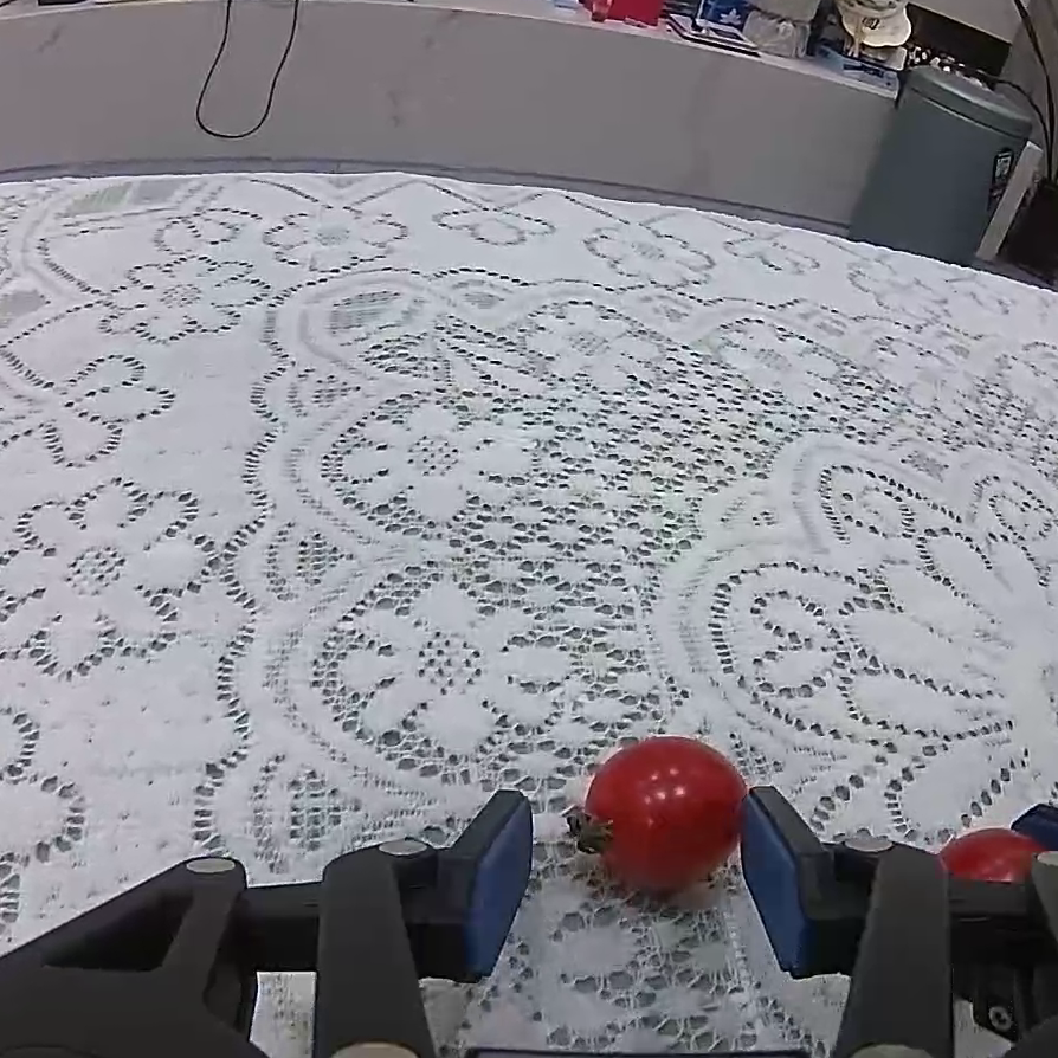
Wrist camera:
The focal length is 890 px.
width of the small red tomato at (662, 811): 3.0 centimeters.
